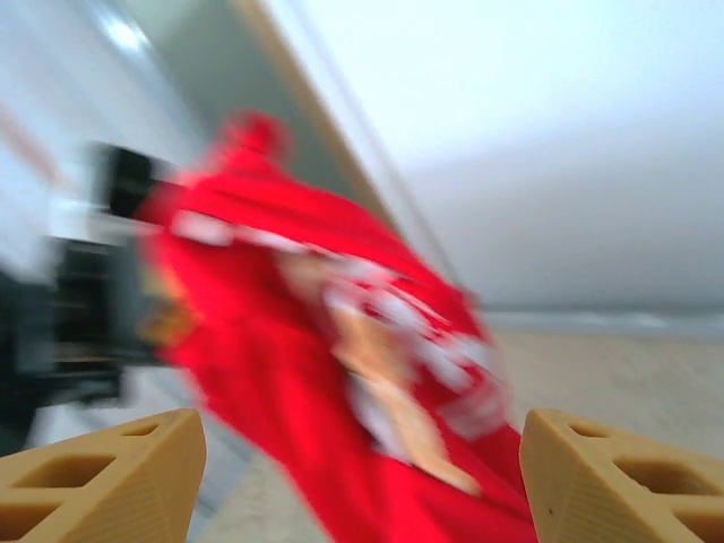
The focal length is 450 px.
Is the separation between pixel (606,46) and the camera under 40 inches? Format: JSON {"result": true}
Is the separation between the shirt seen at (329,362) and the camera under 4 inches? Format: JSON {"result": false}
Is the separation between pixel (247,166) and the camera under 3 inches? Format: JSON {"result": false}
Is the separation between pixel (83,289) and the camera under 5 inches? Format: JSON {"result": false}
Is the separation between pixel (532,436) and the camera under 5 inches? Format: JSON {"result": true}
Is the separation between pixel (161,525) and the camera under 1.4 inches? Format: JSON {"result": false}
